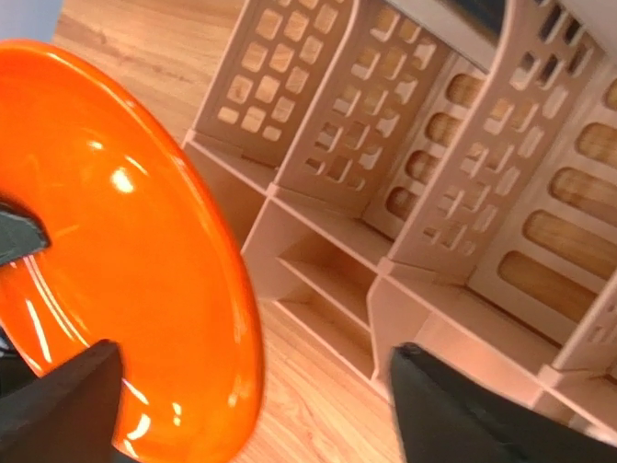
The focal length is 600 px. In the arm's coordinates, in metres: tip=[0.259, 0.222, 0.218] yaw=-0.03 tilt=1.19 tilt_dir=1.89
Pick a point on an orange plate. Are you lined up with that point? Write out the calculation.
Orange plate: at (56, 145)
Where the gripper would land if lowered vertically: (522, 370)
Error right in the picture ~ -0.068 m
Error up in the picture ~ 0.069 m
Picture right, in the arm's axes = (cos(yaw), sin(yaw)) = (cos(-0.03), sin(-0.03)) = (1.000, -0.030)
Picture up, in the arm's axes = (-sin(yaw), cos(yaw)) = (0.030, 1.000)
Move = error right * picture right + error up * picture up = -0.068 * (1.000, -0.030) + 0.069 * (0.030, 1.000) = (-0.066, 0.071) m
Target = tip + move = (0.259, 0.222) + (-0.066, 0.071) = (0.193, 0.293) m
Length of the move = sqrt((-0.066)**2 + 0.071**2) = 0.097 m
Lined up (within 0.02 m)? 0.097 >= 0.02, so no
